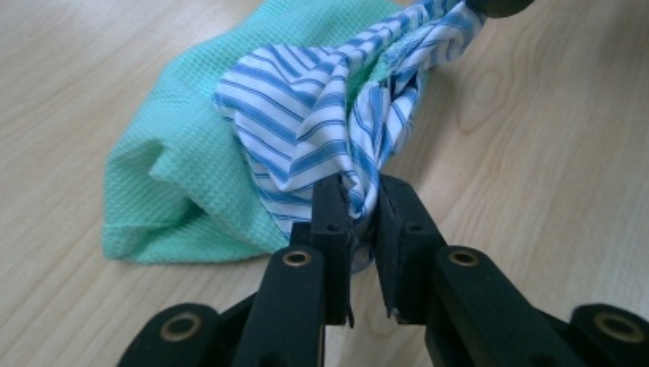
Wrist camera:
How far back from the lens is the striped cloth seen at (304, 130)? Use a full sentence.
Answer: The distance between the camera and the striped cloth seen at (304, 130) comes out to 0.101 meters.
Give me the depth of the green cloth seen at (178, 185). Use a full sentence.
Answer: The green cloth seen at (178, 185) lies at roughly 0.123 meters from the camera.
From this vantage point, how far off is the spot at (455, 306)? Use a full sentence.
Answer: The camera is separated from the spot at (455, 306) by 0.060 meters.
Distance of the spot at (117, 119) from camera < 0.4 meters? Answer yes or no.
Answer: Yes.
